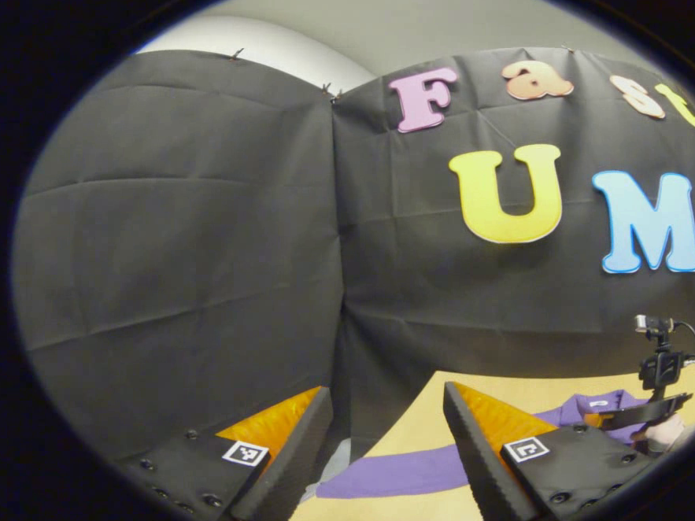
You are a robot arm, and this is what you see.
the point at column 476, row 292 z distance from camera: 68.9 centimeters
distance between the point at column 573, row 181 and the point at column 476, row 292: 50.7 centimeters
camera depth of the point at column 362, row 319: 97.3 centimeters
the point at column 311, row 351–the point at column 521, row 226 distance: 86.0 centimeters
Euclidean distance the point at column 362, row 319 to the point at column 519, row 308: 58.9 centimeters
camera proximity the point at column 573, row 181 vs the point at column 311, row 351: the point at column 573, row 181
